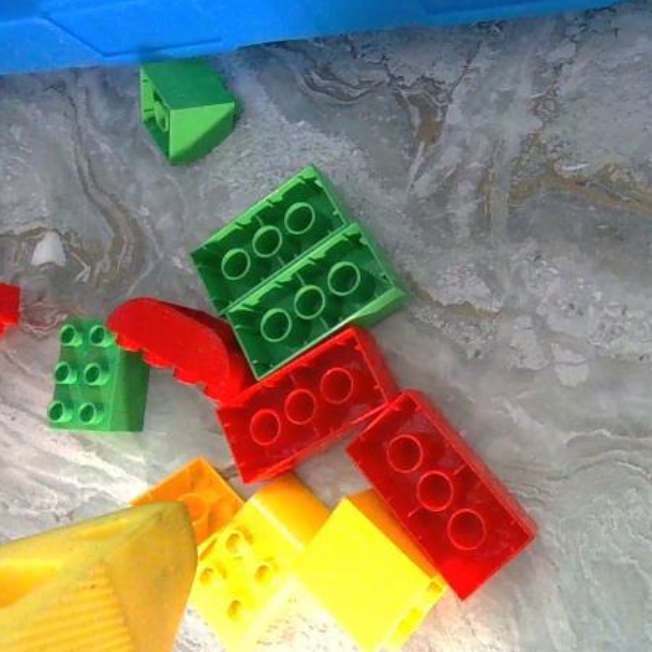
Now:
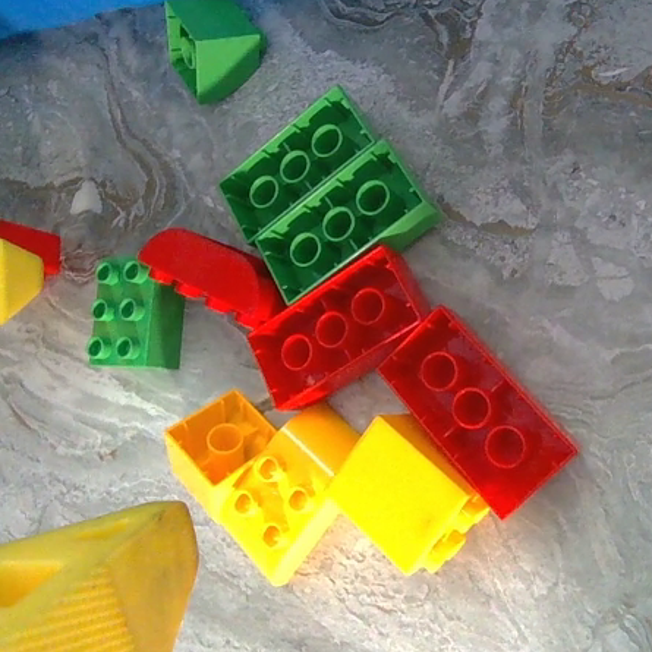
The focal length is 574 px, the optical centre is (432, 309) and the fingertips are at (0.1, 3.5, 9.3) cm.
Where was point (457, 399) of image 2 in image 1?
[422, 481]
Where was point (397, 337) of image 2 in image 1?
[365, 419]
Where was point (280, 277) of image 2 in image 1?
[250, 352]
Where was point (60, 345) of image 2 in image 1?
[16, 399]
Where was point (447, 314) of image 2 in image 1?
[414, 398]
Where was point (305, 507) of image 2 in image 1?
[270, 582]
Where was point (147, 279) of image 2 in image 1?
[113, 343]
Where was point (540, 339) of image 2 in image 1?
[500, 420]
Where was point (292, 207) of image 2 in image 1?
[264, 282]
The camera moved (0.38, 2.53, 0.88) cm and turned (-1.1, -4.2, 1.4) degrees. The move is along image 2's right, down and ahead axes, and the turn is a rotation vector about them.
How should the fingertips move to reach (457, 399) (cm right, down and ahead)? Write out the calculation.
Same point in image 1: (422, 481)
Lens distortion: small
Without the rotation = (422, 481) rotated by (1.1, 4.2, -1.4) degrees = (468, 469)
Disparity in y = 469 − 399 = 70 px
Pixels from centre = 469 − 309 = 160 px
Depth = (focal length × move down − pixels from centre × move ahead) / disparity = (574 × 2.53 − 160 × 0.88) / 70 = (1452.22 − 140.8) / 70 = 1311.42 / 70 = 18.7 cm
Right of the camera = (x − centre x) × depth / focal length = (457 − 432) × 18.7 / 574 = 0.8 cm
Down from the camera = (y − centre y) × depth / focal length = (399 − 309) × 18.7 / 574 = 2.9 cm
From the fingertips = (right, down, depth) − fingertips = (0.8, 2.9, 18.7) − (0.1, 3.5, 9.3) = (0.7, -0.6, 9.4) cm
Between the fingers? no
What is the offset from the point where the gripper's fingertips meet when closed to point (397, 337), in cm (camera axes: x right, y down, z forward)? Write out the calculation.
Same point in image 1: (365, 419)
Lens distortion: small
Without the rotation = (365, 419) rotated by (1.1, 4.2, -1.4) degrees = (410, 408)
Disparity in y = 408 − 337 = 71 px
Pixels from centre = 408 − 309 = 99 px
Depth = (focal length × move down − pixels from centre × move ahead) / disparity = (574 × 2.53 − 99 × 0.88) / 71 = (1452.22 − 87.12) / 71 = 1365.1 / 71 = 19.2 cm
Right of the camera = (x − centre x) × depth / focal length = (397 − 432) × 19.2 / 574 = -1.2 cm
Down from the camera = (y − centre y) × depth / focal length = (337 − 309) × 19.2 / 574 = 0.9 cm
From the fingertips = (right, down, depth) − fingertips = (-1.2, 0.9, 19.2) − (0.1, 3.5, 9.3) = (-1.3, -2.6, 9.9) cm
Between the fingers? no
